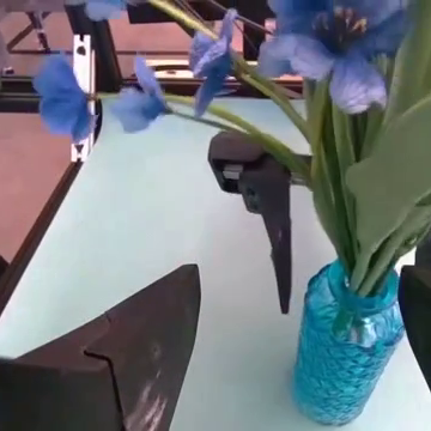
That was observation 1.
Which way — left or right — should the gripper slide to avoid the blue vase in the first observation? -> Left.
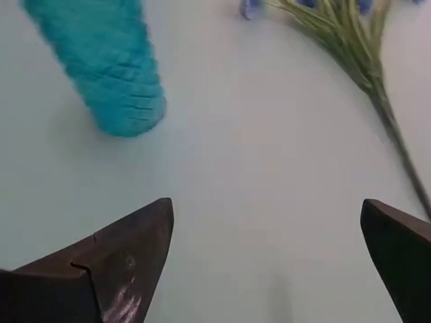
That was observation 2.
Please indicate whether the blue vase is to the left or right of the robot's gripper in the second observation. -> Left.
